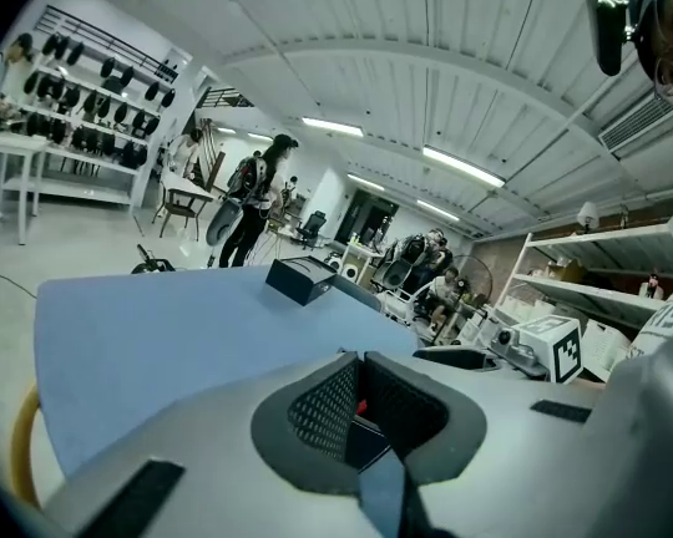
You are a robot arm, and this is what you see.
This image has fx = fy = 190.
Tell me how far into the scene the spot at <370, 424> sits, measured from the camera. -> 13.2 cm.
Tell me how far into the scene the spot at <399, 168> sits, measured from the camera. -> 391.0 cm.
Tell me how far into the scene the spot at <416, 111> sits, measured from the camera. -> 193.4 cm.
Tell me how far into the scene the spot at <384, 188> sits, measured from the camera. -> 431.0 cm.
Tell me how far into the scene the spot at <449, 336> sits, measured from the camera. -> 287.8 cm.
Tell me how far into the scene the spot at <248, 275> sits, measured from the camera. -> 54.8 cm.
